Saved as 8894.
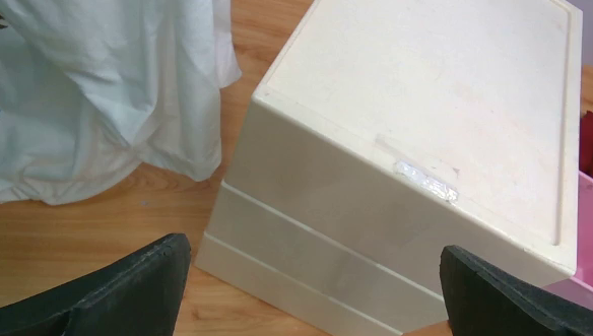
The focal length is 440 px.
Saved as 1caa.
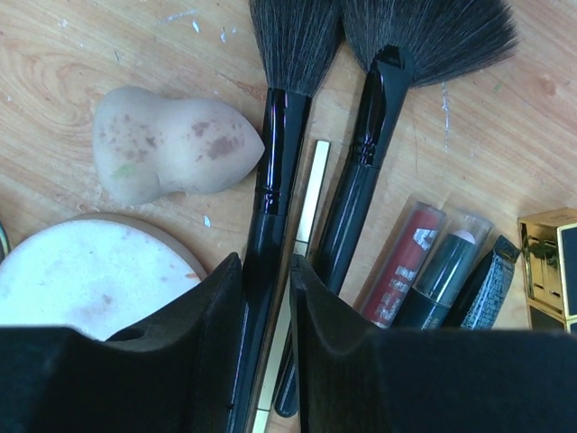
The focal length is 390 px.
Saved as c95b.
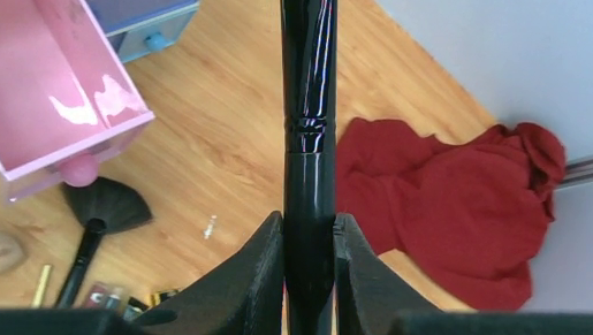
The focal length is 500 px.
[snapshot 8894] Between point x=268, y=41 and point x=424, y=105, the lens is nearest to point x=424, y=105.
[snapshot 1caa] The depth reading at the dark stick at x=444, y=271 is 151 millimeters.
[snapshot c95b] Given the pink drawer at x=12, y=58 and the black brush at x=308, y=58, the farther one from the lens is the pink drawer.
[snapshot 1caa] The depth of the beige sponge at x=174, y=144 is 118 millimeters.
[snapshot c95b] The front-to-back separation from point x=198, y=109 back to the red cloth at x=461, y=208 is 132 millimeters.
